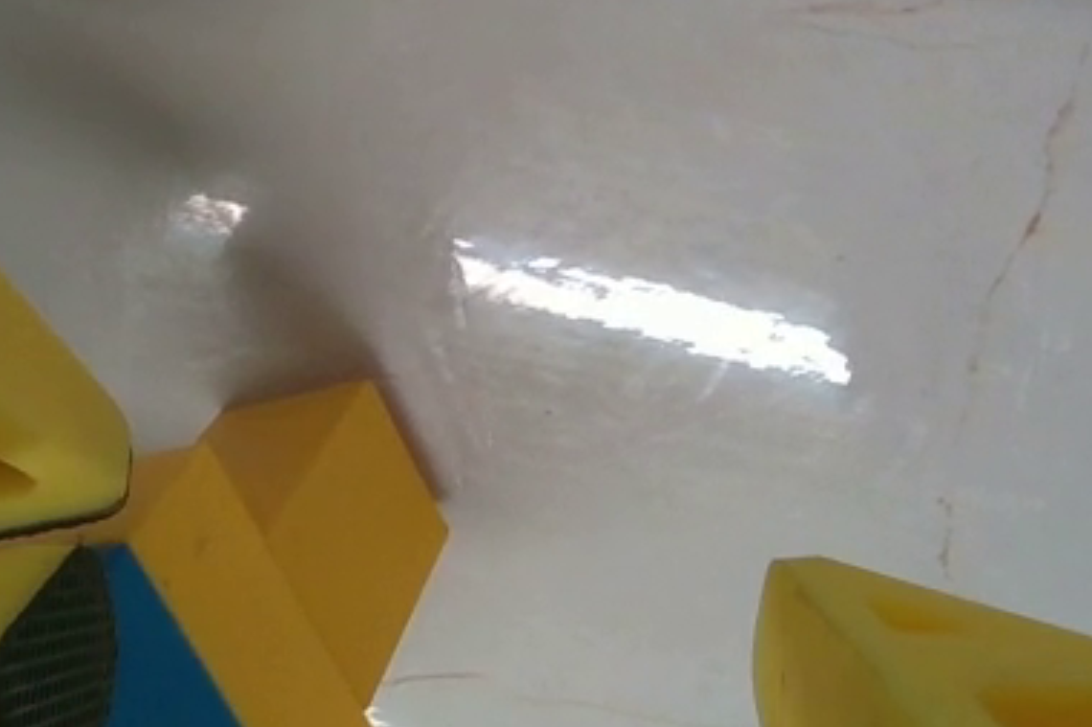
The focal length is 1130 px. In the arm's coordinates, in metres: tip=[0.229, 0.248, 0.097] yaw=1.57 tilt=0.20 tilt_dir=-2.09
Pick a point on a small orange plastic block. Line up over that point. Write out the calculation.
Small orange plastic block: pixel (320, 515)
Where the gripper would land: (524, 225)
Offset right in the image ≈ -0.025 m
Offset up in the image ≈ -0.034 m
Image right, in the arm's axes = (cos(yaw), sin(yaw)) = (cos(1.57), sin(1.57)) = (0.001, 1.000)
Image up, in the arm's axes = (-sin(yaw), cos(yaw)) = (-1.000, 0.001)
Move = offset right · image right + offset up · image up = -0.025 · (0.001, 1.000) + (-0.034) · (-1.000, 0.001) = (0.034, -0.025) m
Goal = tip + move = (0.229, 0.248) + (0.034, -0.025) = (0.263, 0.223) m
Distance to move = √(0.034² + (-0.025)²) = 0.042 m
Lined up before the move (within 0.02 m)? 0.042 ≥ 0.02, so no
